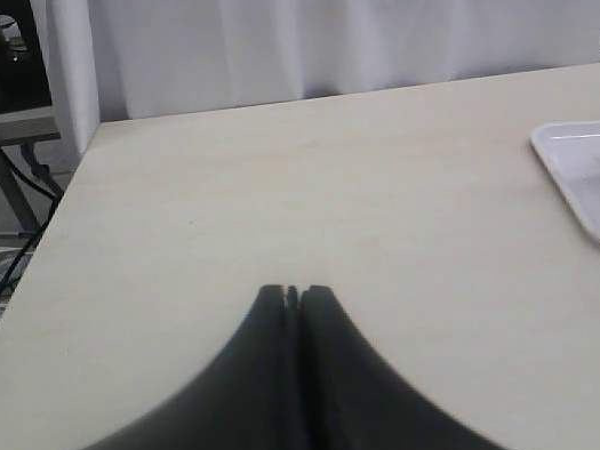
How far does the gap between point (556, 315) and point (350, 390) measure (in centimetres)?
31.6

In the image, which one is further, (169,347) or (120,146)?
(120,146)

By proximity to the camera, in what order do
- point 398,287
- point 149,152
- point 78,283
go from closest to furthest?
1. point 398,287
2. point 78,283
3. point 149,152

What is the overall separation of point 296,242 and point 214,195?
0.379 feet

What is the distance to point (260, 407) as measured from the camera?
0.071 m

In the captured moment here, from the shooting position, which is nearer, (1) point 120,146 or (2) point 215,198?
(2) point 215,198

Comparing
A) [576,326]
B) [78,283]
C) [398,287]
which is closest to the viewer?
[576,326]

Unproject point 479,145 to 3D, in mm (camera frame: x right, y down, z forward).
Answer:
(172, -76, 538)

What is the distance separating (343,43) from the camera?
64.4 cm

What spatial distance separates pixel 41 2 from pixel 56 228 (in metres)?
0.253

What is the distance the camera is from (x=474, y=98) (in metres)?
0.623

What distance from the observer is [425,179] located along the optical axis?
500 millimetres

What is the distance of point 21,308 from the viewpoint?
0.432 m

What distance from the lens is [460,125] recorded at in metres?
0.578

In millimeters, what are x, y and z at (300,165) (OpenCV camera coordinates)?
(0, -59, 553)

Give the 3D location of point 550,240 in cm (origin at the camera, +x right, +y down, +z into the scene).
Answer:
(18.2, 1.1, 41.2)

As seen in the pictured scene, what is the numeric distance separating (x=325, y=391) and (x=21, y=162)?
849mm

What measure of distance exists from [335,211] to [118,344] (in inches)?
7.91

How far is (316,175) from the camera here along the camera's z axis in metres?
0.533

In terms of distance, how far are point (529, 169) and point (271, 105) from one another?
31.7cm

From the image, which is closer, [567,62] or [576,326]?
[576,326]

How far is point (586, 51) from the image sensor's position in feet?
2.155

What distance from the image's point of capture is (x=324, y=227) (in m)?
0.462
